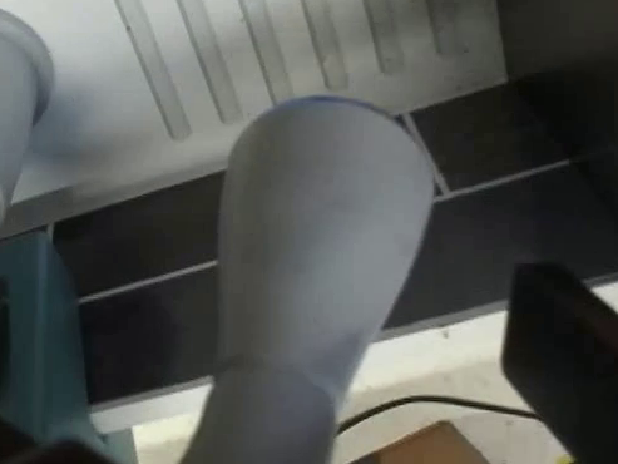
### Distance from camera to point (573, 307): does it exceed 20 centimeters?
no

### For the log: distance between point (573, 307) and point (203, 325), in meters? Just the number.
0.14

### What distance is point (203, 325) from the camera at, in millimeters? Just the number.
269

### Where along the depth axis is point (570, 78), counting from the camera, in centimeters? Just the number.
25

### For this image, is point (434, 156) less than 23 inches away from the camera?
yes

